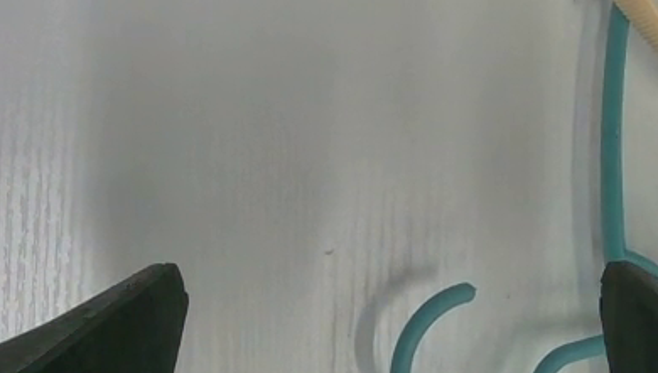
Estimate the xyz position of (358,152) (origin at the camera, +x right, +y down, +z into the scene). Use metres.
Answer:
(0.010, -0.011, 0.242)

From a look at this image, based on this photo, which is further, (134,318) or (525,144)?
(525,144)

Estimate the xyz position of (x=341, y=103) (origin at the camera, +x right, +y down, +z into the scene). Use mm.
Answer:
(5, -27, 240)

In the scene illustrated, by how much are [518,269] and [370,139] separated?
7.2 centimetres

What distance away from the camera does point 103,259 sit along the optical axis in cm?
22.6

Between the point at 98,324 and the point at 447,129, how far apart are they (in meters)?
0.162

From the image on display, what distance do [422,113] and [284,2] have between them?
0.058m

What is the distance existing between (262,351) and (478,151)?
0.099 m

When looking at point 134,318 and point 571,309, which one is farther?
point 571,309

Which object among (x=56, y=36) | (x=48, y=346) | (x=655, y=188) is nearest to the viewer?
(x=48, y=346)

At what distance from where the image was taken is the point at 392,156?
0.802ft

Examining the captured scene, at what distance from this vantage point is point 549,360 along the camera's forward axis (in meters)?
0.250

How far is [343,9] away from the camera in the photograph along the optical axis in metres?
0.239

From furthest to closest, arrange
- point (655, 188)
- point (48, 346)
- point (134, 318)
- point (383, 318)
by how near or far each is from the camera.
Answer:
point (655, 188)
point (383, 318)
point (134, 318)
point (48, 346)

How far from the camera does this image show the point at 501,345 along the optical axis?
0.255 m

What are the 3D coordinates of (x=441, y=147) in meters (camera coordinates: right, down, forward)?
(0.039, -0.013, 0.248)

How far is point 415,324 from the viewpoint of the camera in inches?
9.36

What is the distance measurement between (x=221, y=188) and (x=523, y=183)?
0.105 meters

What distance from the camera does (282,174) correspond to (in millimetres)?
237

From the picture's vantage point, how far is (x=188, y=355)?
0.233m

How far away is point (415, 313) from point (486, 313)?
0.100 feet

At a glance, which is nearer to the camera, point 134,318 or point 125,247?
point 134,318

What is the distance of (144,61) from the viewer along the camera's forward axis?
22.7cm
